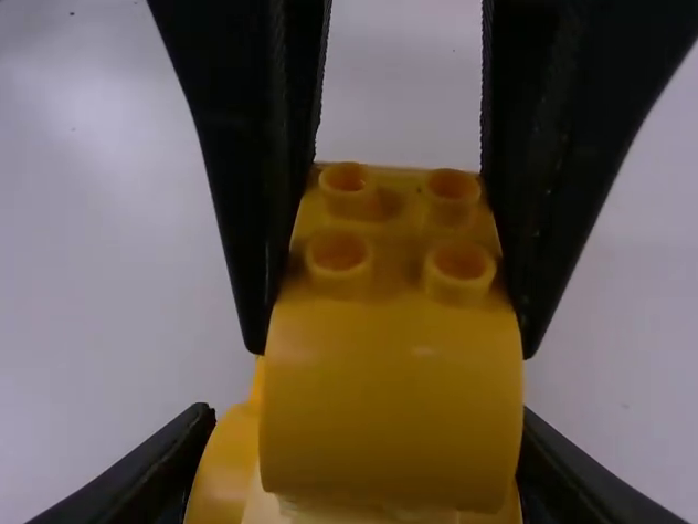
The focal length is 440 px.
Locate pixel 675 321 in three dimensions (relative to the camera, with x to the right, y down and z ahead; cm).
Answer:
(9.8, 1.8, 12.8)

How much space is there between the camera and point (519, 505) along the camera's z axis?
73mm

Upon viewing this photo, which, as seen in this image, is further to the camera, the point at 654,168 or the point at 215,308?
the point at 654,168

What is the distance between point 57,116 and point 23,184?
0.048 m

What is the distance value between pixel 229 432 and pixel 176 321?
0.061 metres

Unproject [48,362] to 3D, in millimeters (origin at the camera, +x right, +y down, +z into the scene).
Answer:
(-84, 28, 119)

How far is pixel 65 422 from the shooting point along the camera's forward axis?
0.356ft

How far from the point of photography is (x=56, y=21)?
0.264 m

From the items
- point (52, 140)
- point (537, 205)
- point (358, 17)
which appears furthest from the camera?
point (358, 17)

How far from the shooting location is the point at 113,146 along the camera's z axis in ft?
0.602

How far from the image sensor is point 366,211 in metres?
0.068

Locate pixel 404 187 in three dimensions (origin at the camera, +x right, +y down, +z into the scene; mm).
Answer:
(9, -12, 71)

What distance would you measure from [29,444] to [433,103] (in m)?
0.197

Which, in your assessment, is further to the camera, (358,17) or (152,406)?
(358,17)

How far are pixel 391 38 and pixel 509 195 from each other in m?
0.223

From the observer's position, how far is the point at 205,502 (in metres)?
0.070

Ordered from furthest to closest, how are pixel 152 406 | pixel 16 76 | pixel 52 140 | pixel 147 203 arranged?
1. pixel 16 76
2. pixel 52 140
3. pixel 147 203
4. pixel 152 406

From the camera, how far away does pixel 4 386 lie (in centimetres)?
11.5

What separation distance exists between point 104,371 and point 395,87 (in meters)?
0.177

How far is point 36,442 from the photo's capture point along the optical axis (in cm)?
10.5

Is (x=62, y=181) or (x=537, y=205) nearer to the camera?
(x=537, y=205)

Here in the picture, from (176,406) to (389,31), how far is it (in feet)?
0.780

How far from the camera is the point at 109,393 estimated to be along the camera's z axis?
0.373ft
